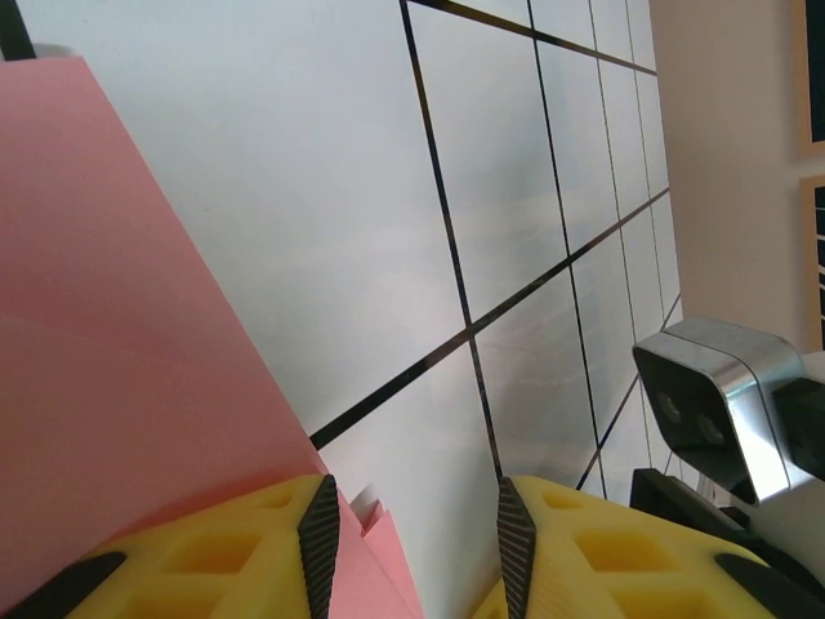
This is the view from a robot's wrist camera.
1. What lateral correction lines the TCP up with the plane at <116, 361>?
Left by 4.6 centimetres.
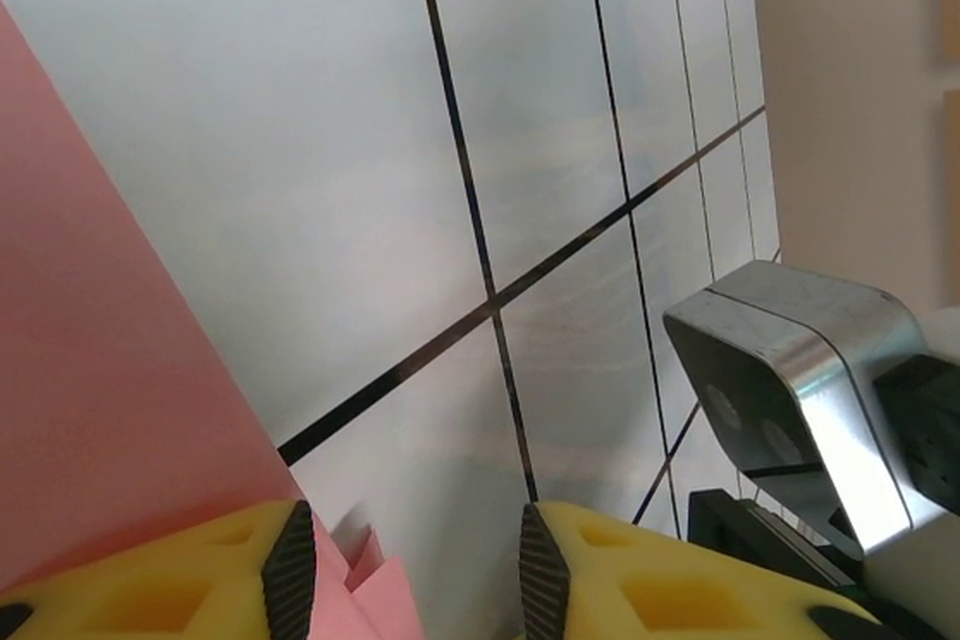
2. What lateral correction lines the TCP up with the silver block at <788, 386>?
Right by 5.6 centimetres.
